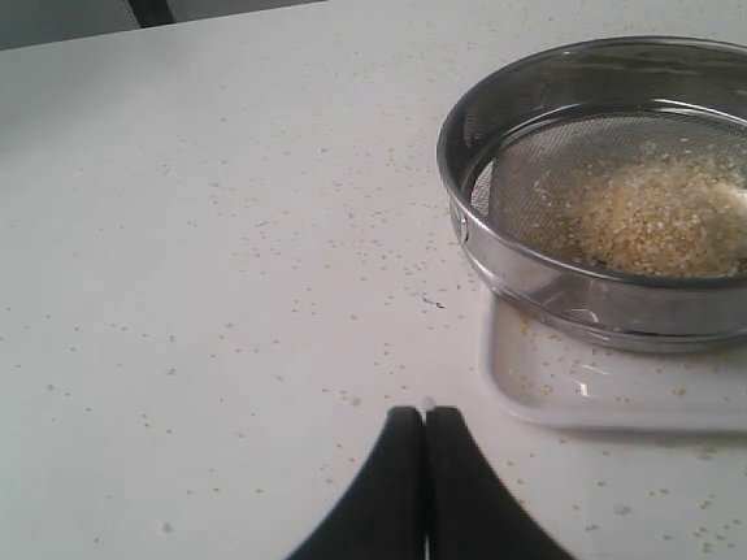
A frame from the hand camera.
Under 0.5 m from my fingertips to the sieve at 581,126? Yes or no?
Yes
